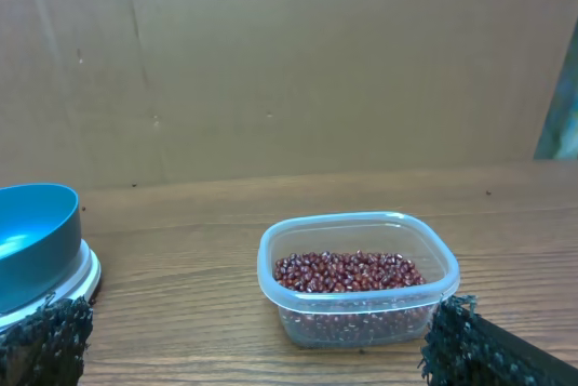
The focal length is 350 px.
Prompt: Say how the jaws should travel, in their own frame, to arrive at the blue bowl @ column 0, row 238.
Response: 29.9 cm to the left, then 14.3 cm down, then 26.1 cm forward

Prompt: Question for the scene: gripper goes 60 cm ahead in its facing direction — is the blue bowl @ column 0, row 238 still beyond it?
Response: no

